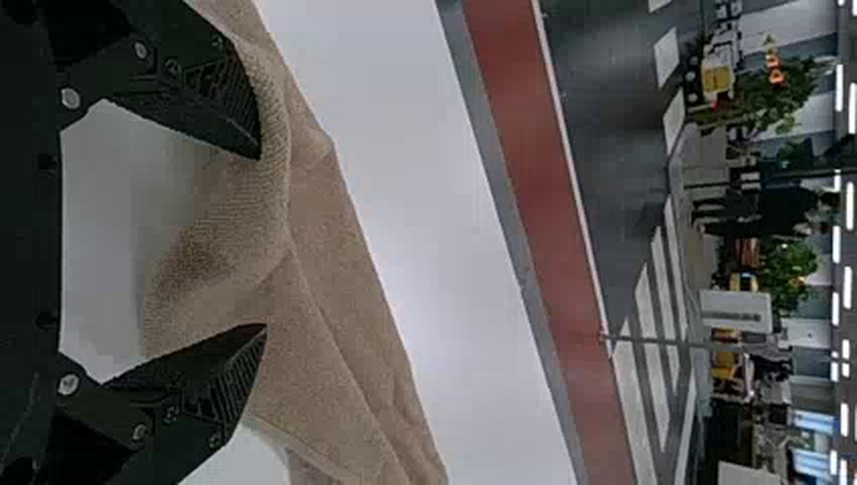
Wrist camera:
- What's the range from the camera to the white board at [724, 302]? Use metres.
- approx. 6.462 metres
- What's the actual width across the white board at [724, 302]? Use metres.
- approx. 0.572 metres
